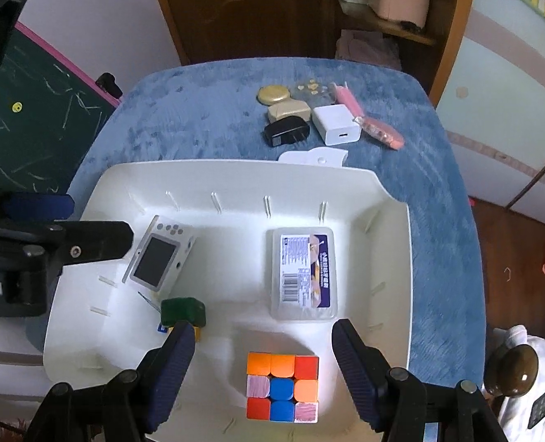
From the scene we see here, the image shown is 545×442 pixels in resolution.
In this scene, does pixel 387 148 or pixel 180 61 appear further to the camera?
pixel 180 61

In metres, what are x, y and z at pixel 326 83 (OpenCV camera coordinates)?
(0.102, -0.263, 0.425)

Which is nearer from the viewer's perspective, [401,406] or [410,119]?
[401,406]

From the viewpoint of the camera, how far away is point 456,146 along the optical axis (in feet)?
2.74

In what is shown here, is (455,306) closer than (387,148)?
Yes

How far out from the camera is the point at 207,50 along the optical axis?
1.26 metres

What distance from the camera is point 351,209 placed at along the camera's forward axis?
259 millimetres

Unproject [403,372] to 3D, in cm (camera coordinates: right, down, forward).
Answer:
(4.6, 4.9, 6.7)

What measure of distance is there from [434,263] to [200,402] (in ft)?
0.98

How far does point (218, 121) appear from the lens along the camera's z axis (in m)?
0.39

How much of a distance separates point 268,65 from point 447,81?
24.23 inches

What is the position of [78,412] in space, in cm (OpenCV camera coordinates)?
(-6.2, 5.8, 4.5)

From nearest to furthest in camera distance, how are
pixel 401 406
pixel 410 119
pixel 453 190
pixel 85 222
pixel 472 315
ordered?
pixel 401 406, pixel 85 222, pixel 472 315, pixel 453 190, pixel 410 119

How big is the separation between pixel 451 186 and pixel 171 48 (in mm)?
1579

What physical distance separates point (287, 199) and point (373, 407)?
8.63 inches

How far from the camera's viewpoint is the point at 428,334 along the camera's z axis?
0.699 feet

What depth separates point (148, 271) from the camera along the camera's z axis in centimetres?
24.7

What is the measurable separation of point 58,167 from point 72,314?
18.60 inches

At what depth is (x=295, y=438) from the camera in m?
0.17

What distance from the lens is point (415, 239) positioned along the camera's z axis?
0.27 meters

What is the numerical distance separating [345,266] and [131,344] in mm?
255

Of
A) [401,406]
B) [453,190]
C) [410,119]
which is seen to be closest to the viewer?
[401,406]

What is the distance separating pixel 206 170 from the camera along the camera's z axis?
0.787 ft
